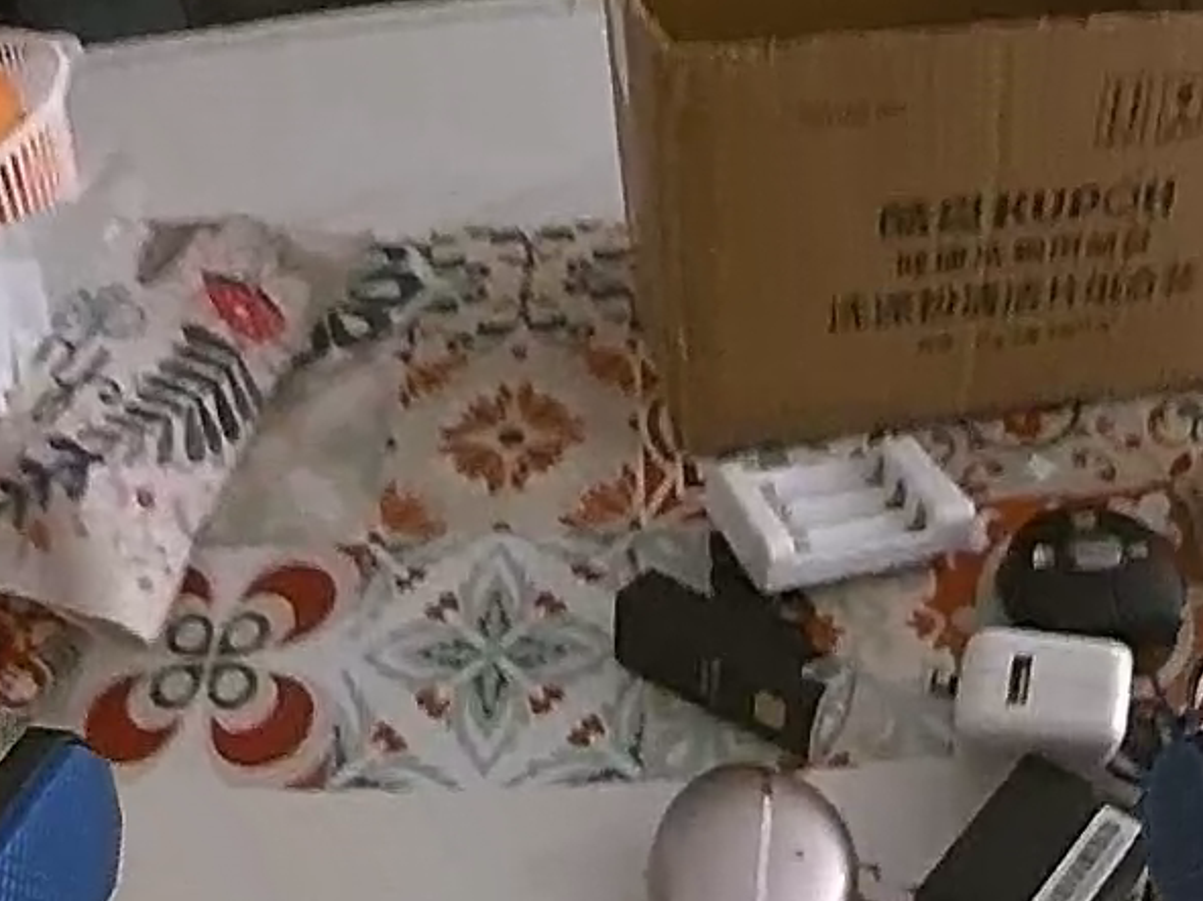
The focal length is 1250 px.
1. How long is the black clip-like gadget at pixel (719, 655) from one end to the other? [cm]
Around 7.3cm, longest side.
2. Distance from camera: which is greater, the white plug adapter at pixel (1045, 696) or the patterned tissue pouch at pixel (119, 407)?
That's the patterned tissue pouch.
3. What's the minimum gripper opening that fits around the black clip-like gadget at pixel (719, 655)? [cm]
Close to 3.8cm.
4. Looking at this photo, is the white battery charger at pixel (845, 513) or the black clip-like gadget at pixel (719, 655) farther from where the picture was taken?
The white battery charger, it's more distant.
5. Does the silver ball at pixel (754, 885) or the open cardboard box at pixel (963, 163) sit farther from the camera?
the open cardboard box
